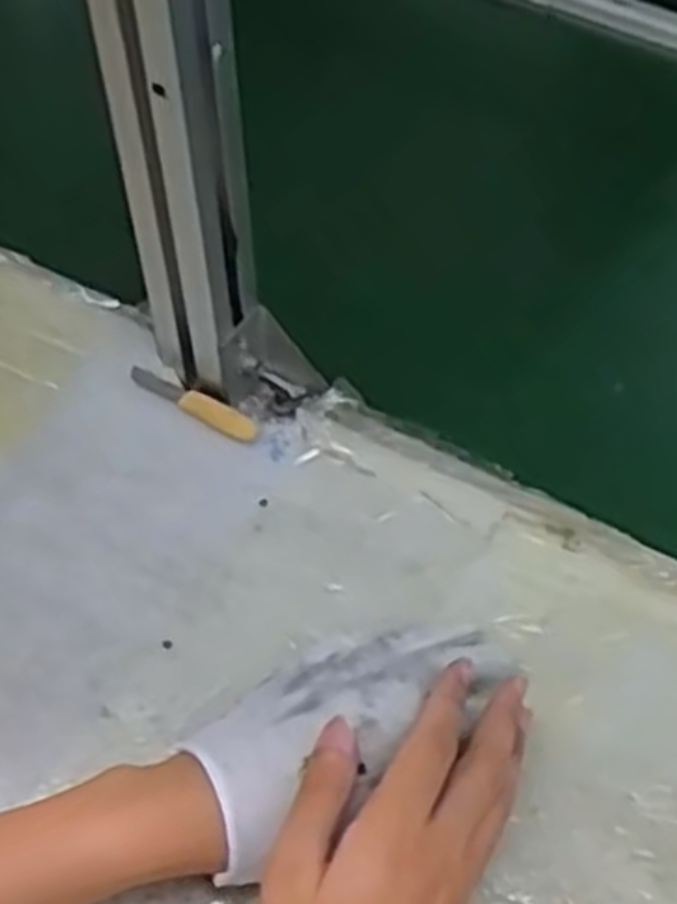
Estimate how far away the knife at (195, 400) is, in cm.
59.5
